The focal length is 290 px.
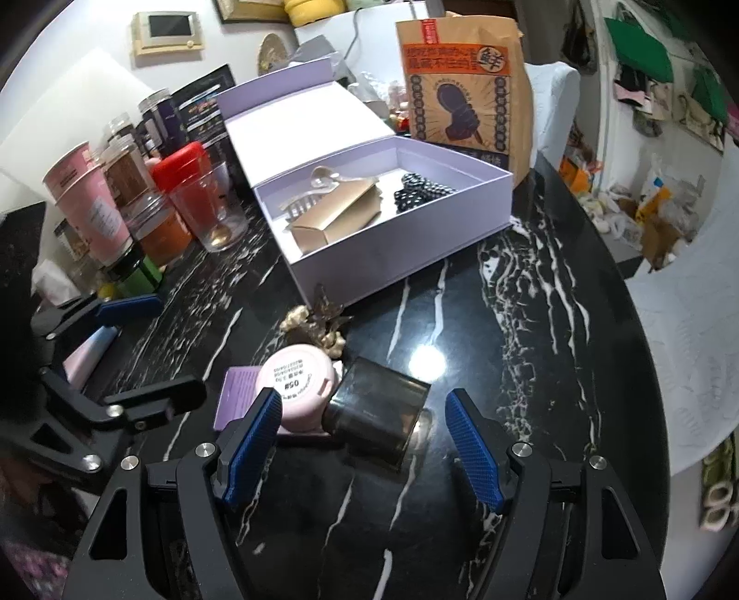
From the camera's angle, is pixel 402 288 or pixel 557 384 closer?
pixel 557 384

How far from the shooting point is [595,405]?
130 mm

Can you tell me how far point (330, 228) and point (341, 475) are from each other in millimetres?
201

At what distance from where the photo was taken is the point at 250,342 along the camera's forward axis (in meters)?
0.229

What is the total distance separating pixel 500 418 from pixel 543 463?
0.288 feet

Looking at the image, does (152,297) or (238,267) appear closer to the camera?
(152,297)

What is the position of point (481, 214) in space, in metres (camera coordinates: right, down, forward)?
(0.107, -0.092, 0.231)

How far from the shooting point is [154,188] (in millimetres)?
318

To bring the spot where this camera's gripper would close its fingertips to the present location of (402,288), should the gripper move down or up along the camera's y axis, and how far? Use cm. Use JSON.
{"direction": "up", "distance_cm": 5.8}

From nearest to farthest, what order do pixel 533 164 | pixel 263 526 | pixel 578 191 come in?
pixel 263 526, pixel 533 164, pixel 578 191

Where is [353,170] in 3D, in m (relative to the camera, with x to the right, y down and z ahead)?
(-0.015, -0.208, 0.372)

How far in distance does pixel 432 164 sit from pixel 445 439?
321 mm

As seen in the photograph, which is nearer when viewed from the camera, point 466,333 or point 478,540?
point 478,540

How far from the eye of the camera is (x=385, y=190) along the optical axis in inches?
13.85

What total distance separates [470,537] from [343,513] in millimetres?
70

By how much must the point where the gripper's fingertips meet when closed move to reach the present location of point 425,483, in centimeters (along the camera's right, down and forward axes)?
(3.2, 5.5, 0.3)

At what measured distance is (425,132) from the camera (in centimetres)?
32.3

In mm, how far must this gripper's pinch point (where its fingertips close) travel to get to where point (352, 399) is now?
9

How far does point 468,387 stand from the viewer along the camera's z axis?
0.164m

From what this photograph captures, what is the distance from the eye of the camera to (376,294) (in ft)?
0.765

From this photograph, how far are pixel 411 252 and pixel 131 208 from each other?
406mm

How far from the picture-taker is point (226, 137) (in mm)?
400

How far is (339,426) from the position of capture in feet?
0.423

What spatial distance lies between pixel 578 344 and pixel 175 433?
31.6 centimetres

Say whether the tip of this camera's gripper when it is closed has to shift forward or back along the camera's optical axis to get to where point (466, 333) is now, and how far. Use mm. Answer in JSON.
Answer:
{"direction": "forward", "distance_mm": 60}

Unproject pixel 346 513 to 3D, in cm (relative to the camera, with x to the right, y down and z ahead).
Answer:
(-1.0, 10.9, 12.9)

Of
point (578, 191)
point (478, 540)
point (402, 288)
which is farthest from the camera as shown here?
point (578, 191)
